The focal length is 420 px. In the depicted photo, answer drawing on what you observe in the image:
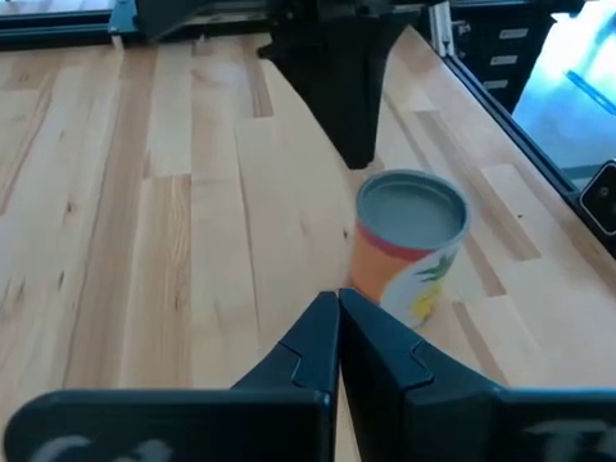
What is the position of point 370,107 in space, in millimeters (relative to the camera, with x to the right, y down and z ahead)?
(32, -63, 214)

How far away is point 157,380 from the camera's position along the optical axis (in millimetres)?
250

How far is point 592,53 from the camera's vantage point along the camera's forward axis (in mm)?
2535

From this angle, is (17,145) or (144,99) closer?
(17,145)

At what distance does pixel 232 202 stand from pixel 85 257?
123 millimetres

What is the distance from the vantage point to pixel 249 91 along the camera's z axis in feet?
1.577

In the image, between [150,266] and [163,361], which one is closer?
[163,361]

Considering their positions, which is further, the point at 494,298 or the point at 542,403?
the point at 494,298

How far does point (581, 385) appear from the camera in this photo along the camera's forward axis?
25.5 centimetres

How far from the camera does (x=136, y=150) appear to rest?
1.313 ft

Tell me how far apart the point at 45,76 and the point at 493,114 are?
526mm

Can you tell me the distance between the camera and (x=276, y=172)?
38.3 centimetres

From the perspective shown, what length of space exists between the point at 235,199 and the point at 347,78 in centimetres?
18.1

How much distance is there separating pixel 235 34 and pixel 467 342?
510mm

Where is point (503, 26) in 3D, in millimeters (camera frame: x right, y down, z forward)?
(298, -312, 640)

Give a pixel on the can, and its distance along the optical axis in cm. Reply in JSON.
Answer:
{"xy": [411, 243], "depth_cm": 22.0}

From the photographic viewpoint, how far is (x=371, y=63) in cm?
20.7

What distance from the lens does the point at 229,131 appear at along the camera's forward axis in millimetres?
426
